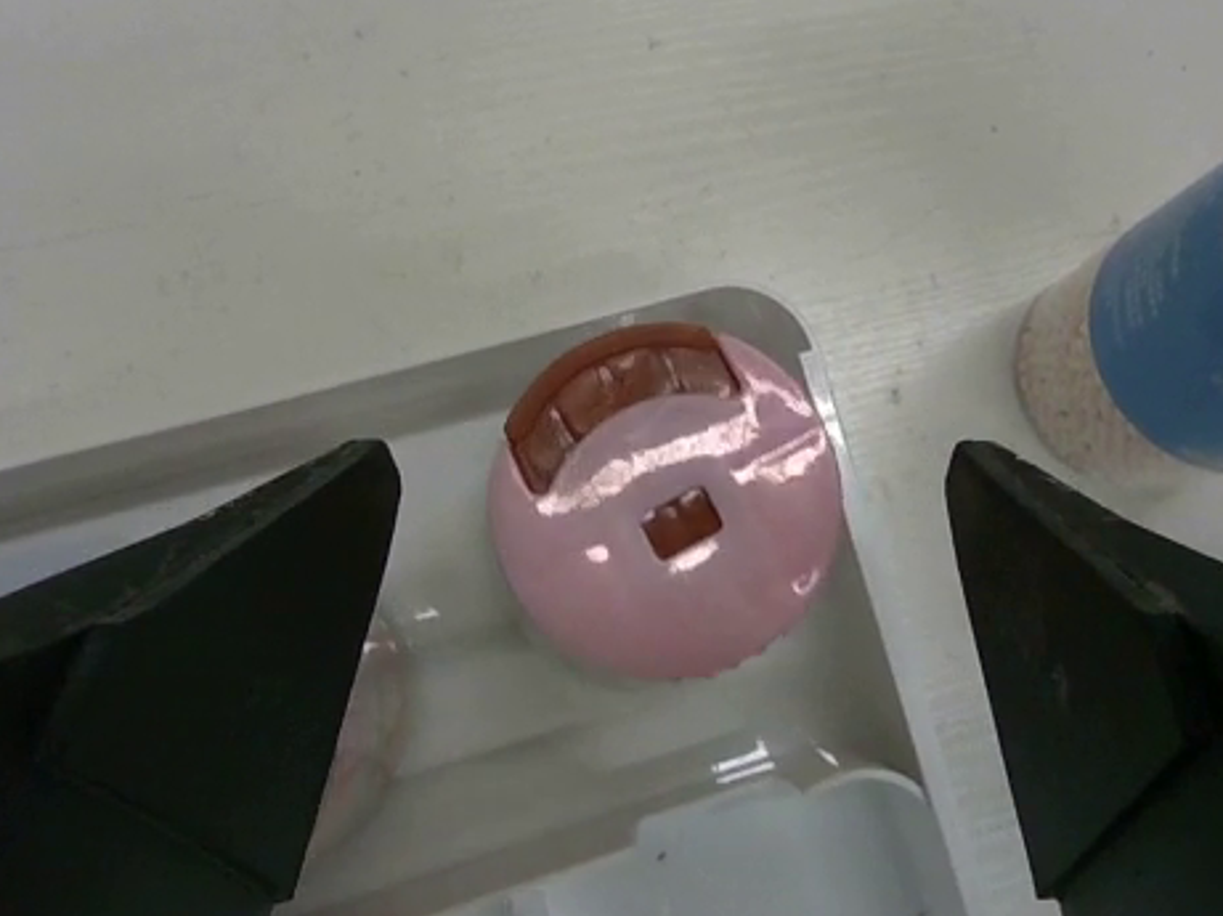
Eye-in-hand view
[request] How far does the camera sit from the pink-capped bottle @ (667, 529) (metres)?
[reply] The camera is 0.134 metres from the pink-capped bottle @ (667, 529).
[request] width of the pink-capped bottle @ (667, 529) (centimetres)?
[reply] Maybe 4.6 centimetres.
